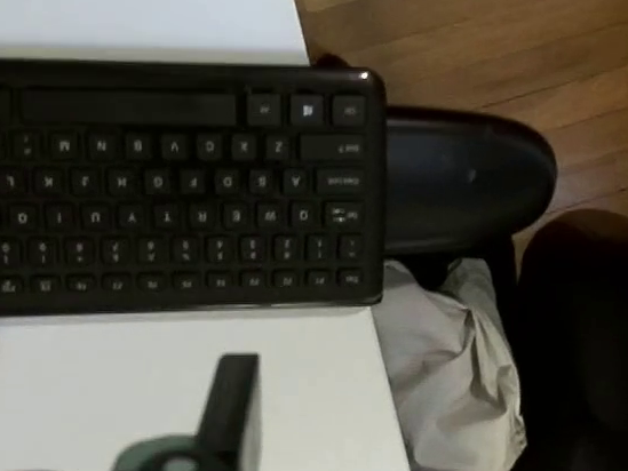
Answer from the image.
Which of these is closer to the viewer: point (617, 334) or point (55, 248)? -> point (55, 248)
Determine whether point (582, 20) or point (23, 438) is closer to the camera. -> point (23, 438)
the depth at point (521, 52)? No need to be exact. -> 1.3 m
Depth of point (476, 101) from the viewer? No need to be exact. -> 1.3 m
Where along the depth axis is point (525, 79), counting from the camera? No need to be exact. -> 1.3 m
